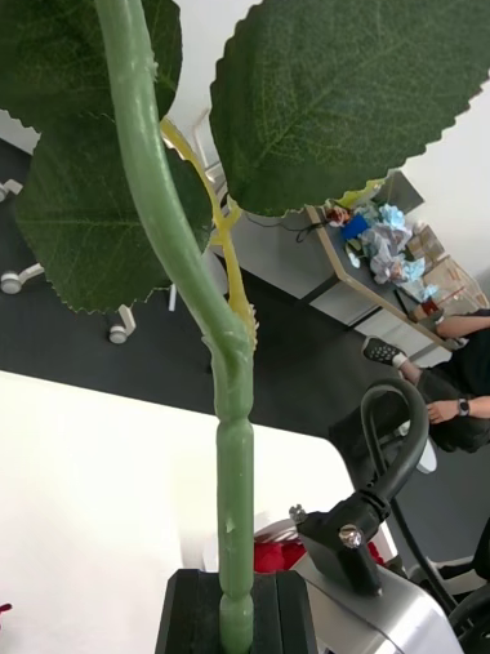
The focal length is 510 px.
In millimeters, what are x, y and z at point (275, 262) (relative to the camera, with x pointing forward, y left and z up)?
(2974, -176, 378)

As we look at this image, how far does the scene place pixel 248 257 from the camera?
288.1 centimetres

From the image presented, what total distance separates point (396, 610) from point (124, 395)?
5.454 feet

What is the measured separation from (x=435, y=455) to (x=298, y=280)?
1611 mm

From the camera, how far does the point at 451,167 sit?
255.9cm

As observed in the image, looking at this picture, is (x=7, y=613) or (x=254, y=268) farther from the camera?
(x=254, y=268)

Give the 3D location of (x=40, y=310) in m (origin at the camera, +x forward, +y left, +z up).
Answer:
(1.639, 0.667, 0.055)

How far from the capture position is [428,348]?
394.0 centimetres

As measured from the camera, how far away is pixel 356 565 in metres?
0.115

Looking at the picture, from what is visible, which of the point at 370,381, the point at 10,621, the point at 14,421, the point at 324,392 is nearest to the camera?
the point at 10,621

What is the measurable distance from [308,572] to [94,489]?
453 mm

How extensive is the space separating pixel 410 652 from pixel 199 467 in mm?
587

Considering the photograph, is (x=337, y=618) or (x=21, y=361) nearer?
(x=337, y=618)

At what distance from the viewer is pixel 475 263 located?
3.287 metres

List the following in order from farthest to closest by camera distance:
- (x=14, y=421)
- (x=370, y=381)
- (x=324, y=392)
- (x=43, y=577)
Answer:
(x=370, y=381)
(x=324, y=392)
(x=14, y=421)
(x=43, y=577)

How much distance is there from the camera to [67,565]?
466mm

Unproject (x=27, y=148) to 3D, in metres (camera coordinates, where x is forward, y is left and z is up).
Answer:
(2.045, 0.885, 0.726)

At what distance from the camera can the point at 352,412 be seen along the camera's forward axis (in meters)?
2.979

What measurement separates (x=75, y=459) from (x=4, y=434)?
3.15 inches

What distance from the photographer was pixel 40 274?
5.653ft

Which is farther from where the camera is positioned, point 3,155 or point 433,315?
point 433,315

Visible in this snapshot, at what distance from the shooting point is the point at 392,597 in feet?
0.379

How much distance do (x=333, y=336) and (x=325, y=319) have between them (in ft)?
0.464
